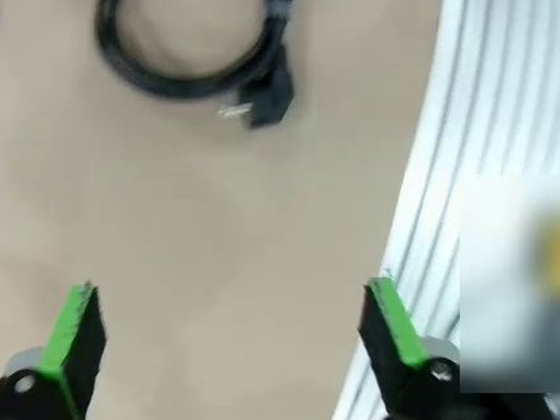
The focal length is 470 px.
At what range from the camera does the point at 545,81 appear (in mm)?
487

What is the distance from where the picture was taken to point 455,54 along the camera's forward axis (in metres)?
0.48

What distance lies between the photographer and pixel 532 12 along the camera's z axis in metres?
0.47

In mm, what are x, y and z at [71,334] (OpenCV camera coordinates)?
(-55, 33, 112)

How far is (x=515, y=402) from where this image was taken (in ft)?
0.29

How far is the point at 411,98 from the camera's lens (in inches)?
14.04

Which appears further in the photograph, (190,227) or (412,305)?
(412,305)

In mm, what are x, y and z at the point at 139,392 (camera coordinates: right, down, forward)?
(-136, 181, 421)

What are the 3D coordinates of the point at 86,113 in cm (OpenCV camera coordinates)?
(-16.2, -8.2, 36.3)

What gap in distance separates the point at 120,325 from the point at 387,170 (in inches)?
10.81

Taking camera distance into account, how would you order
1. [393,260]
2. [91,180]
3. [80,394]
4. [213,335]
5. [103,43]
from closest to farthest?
[80,394]
[103,43]
[91,180]
[213,335]
[393,260]

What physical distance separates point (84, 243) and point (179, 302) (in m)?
0.10

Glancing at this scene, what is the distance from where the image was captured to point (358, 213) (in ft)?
1.24

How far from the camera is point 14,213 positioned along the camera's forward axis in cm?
38.3

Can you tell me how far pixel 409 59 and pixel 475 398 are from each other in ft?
1.01

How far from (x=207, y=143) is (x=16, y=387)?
11.53 inches

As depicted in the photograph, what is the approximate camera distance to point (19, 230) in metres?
0.39

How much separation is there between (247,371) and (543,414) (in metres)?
0.36

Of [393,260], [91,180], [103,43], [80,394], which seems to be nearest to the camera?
[80,394]

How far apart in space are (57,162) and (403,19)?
0.32 m

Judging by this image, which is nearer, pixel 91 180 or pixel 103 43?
pixel 103 43

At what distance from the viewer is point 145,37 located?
35.0 centimetres
